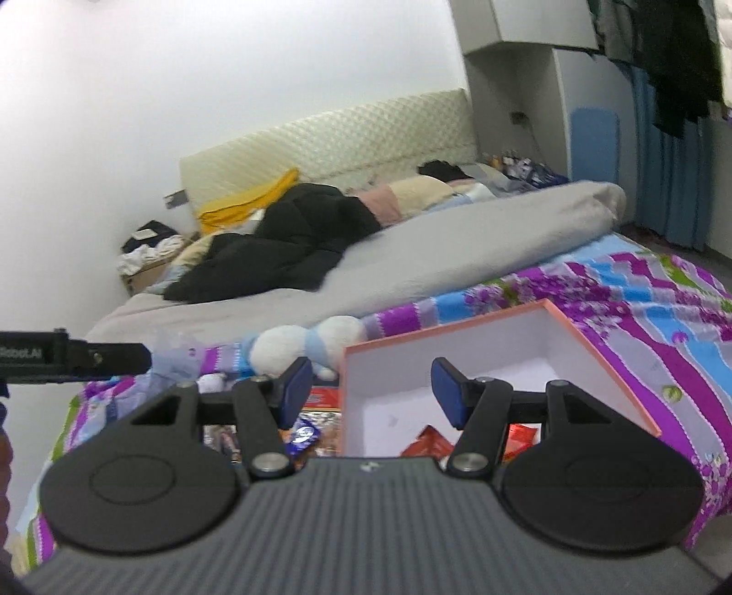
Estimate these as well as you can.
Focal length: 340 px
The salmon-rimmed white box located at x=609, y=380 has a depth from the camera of 0.3 m.
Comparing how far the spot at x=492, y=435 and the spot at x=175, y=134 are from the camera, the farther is the spot at x=175, y=134.
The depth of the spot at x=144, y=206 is 1.9 m.
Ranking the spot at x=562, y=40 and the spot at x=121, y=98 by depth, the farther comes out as the spot at x=121, y=98.
